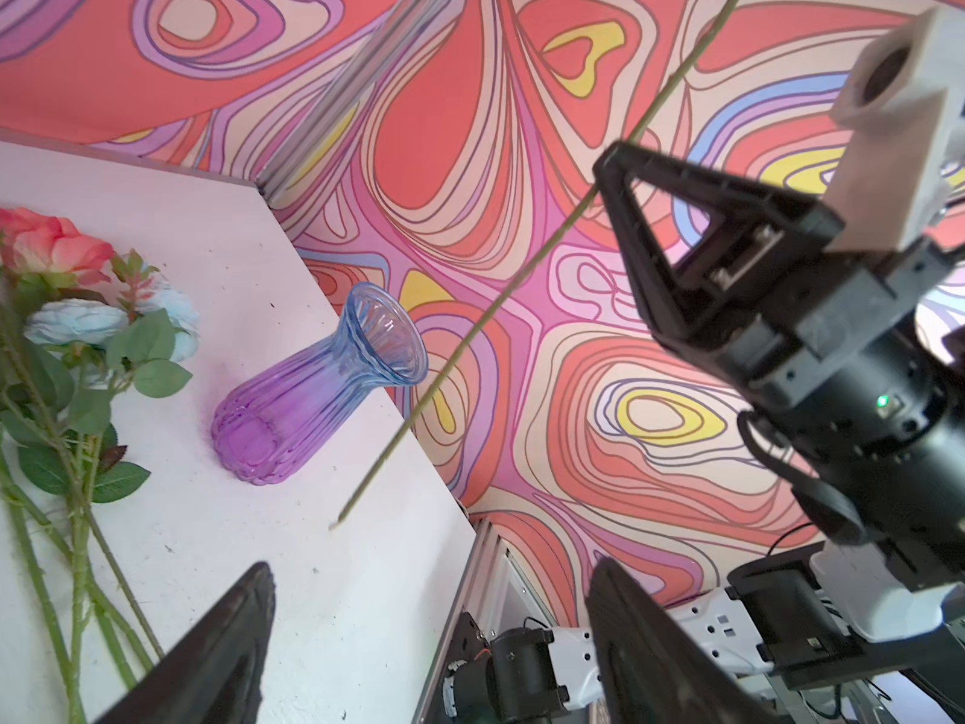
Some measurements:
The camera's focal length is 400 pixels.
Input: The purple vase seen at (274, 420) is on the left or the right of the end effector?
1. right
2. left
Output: 2
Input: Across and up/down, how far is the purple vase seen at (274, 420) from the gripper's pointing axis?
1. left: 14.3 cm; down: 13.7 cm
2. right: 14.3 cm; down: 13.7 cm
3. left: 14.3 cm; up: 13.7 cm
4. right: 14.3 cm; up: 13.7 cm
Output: 1
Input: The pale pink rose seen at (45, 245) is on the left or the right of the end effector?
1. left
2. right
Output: 1
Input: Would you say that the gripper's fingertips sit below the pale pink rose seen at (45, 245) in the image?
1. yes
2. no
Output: 1
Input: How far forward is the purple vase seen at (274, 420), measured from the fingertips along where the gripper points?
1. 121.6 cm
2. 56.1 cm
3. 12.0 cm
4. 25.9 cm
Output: 4
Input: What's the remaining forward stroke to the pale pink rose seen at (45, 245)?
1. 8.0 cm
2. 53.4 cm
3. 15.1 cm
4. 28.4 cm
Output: 4
